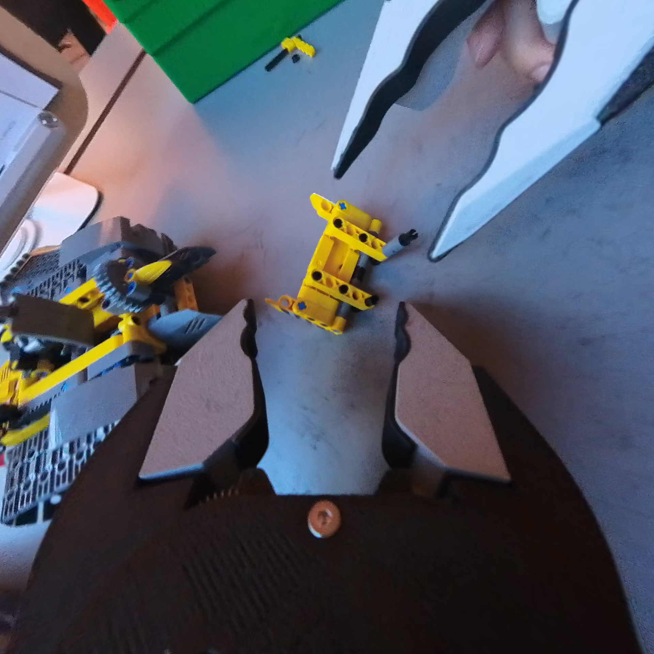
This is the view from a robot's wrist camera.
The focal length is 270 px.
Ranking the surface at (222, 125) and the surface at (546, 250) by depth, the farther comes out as the surface at (222, 125).
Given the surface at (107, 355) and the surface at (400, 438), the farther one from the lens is the surface at (107, 355).
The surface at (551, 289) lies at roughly 13.8cm from the camera.
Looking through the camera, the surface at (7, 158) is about 22.5cm away.
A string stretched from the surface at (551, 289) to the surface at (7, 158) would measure 40.4cm.
